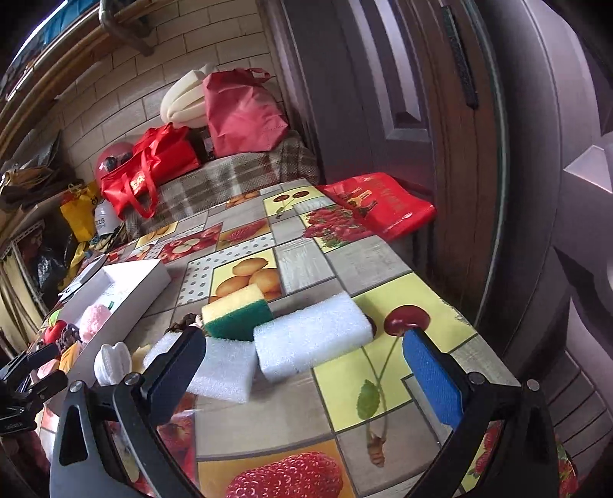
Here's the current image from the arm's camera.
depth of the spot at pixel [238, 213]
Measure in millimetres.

544 mm.

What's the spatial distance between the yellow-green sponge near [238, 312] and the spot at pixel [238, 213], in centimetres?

39.9 cm.

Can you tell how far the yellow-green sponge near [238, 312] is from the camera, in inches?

7.5 in.

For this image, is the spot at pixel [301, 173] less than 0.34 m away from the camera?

Nope.

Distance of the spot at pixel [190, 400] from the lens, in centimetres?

16.0 cm.

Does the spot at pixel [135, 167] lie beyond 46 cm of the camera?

Yep.

